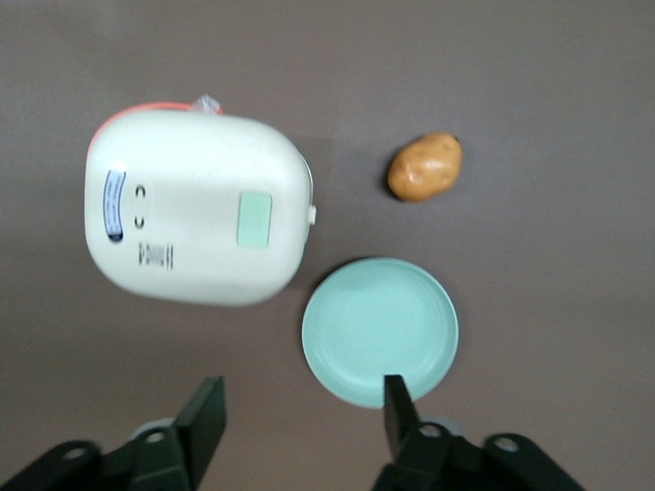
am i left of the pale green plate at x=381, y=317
Yes

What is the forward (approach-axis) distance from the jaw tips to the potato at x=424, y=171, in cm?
29.9 cm from the fingertips.

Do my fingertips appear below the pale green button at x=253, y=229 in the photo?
Yes.

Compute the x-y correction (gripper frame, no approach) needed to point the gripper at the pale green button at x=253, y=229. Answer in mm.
The gripper should go 55 mm to the left and 45 mm up.

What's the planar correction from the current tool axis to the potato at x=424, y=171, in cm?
Aligning the claw with the potato at x=424, y=171 in gripper coordinates takes 11.0 cm to the right and 9.9 cm up.

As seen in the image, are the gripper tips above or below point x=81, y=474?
In the image, the gripper tips are above point x=81, y=474.

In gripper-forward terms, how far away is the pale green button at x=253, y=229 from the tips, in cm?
17.1 cm.

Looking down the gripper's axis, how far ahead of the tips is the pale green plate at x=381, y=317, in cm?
Roughly 35.2 cm ahead of the tips.

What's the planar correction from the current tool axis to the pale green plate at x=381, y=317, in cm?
The sideways and vertical offset from the gripper's axis to the pale green plate at x=381, y=317 is 7.2 cm to the right and 8.5 cm down.

